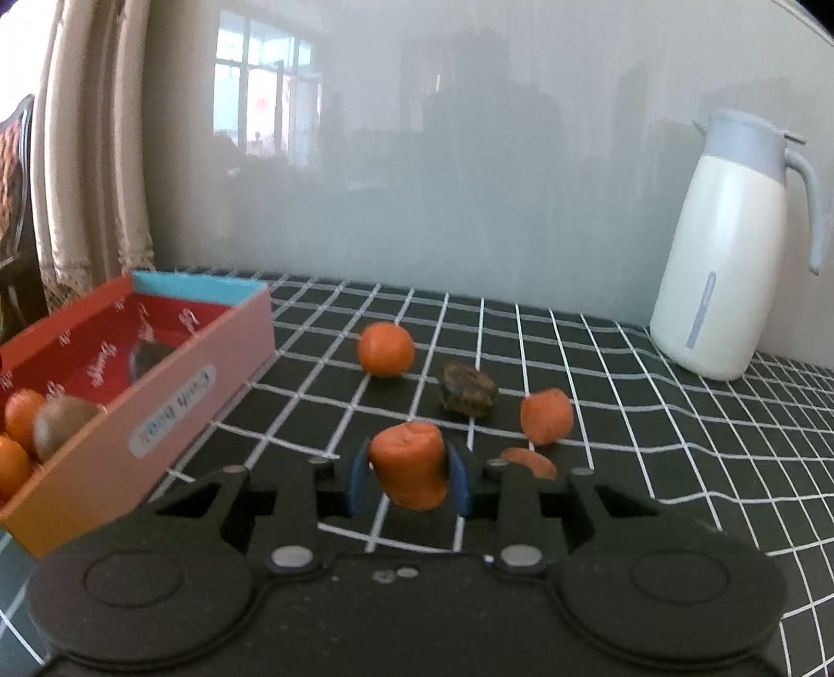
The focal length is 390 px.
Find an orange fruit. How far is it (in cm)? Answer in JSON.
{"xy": [386, 346], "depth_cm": 26.2}
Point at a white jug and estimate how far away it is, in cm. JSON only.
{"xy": [725, 257], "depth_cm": 25.4}
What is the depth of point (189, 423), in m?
0.197
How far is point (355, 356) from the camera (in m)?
0.302
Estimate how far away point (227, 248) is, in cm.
49.5
